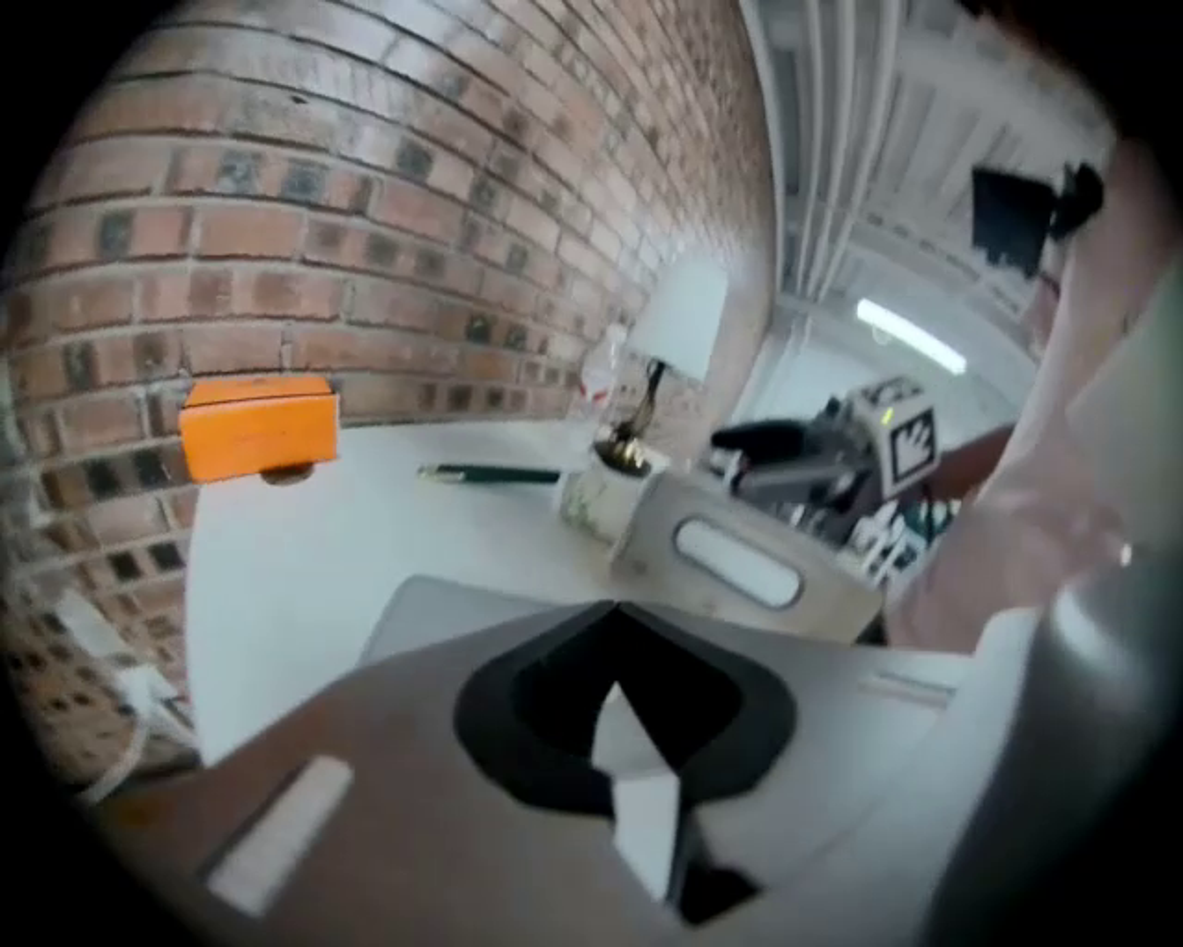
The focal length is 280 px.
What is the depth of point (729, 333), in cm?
159.4
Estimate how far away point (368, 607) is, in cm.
13.9
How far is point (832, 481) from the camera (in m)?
0.184
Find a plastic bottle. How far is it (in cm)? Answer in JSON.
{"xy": [601, 363], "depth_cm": 42.4}
